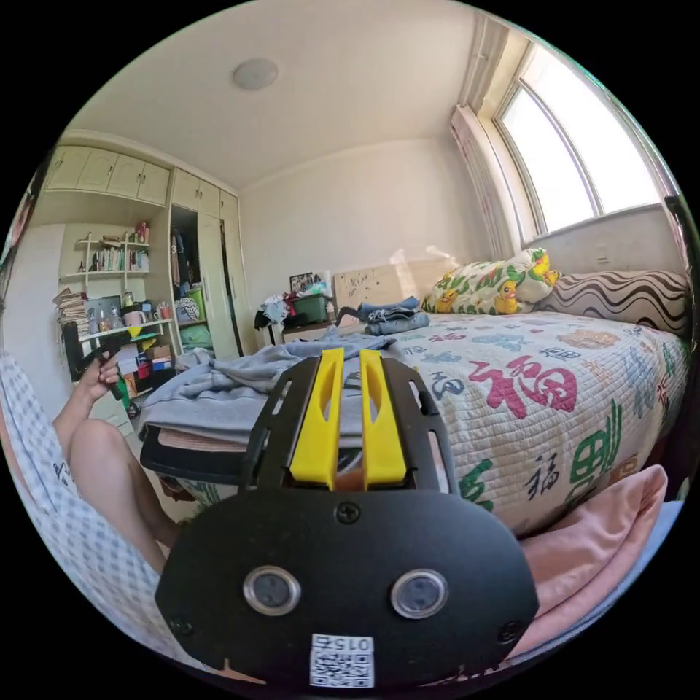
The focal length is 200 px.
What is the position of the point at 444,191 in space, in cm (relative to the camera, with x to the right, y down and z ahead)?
(146.3, -241.1, 232.6)

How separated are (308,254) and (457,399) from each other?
3217 mm

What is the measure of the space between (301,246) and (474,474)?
11.268ft

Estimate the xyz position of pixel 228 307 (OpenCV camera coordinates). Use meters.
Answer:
(-1.858, -0.690, 2.848)

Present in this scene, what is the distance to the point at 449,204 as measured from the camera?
2.37 m

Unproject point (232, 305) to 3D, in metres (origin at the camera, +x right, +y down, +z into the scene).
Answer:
(-1.834, -0.737, 2.916)

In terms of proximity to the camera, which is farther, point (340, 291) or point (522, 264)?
point (340, 291)

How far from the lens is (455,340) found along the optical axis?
648mm

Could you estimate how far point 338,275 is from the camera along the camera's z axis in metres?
2.92

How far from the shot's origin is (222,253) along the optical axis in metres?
2.71

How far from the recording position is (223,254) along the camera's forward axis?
276.0 cm

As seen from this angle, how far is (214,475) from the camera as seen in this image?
22.3 centimetres

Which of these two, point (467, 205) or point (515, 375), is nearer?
point (515, 375)

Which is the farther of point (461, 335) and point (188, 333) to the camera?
point (188, 333)

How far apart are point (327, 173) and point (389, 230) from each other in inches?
58.70

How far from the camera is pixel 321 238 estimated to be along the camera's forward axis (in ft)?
9.48

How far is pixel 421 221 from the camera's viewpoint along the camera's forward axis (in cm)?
254.2

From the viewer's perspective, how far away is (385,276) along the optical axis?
2.77 meters

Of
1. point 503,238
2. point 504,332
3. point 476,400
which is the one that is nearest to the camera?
point 476,400

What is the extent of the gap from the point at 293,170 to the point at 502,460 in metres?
4.29

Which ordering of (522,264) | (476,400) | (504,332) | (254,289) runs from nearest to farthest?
(476,400) < (504,332) < (522,264) < (254,289)

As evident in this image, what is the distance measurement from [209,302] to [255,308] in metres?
0.89

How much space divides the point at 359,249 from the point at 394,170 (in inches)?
58.07
